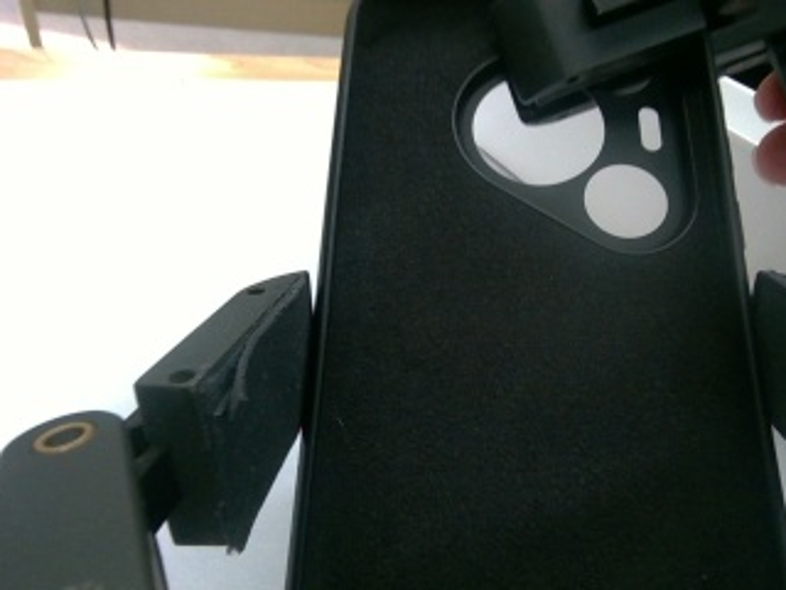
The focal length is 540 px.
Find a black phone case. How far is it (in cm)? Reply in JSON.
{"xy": [541, 453], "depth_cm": 8.1}
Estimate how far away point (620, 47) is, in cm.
9.8
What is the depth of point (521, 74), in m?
0.103
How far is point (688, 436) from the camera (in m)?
0.082
